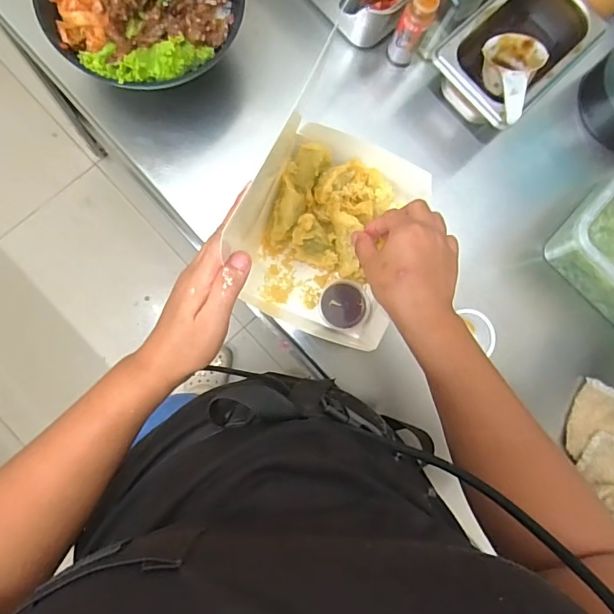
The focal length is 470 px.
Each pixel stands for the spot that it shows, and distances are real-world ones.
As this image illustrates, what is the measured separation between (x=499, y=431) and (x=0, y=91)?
1.428 metres

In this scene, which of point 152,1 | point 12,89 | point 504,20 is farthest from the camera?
point 12,89

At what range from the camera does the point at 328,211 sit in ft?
1.503

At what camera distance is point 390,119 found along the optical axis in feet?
1.842

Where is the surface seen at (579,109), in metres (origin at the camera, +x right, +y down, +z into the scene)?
(0.313, -0.227, 0.542)

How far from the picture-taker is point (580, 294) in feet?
1.679

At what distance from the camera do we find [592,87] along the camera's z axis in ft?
1.737

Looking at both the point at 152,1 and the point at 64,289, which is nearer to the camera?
the point at 152,1

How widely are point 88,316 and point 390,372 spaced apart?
0.985 metres

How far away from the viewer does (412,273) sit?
1.181 feet

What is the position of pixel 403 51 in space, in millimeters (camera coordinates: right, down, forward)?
(100, -265, 484)

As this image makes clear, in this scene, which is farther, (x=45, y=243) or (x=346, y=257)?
(x=45, y=243)

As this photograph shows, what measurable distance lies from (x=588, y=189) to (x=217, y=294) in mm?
440

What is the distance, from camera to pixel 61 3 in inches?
15.99

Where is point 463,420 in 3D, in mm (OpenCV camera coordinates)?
(113, 82, 340)

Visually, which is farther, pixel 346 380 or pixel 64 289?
pixel 64 289

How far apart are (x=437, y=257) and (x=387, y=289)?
0.165 feet

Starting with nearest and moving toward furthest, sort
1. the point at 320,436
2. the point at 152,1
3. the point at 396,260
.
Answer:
the point at 320,436 < the point at 396,260 < the point at 152,1

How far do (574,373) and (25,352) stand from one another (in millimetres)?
1236

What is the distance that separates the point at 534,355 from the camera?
550 millimetres

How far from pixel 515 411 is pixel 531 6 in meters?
0.434

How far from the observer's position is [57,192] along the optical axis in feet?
4.095

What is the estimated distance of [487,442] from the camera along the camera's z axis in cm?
32.8
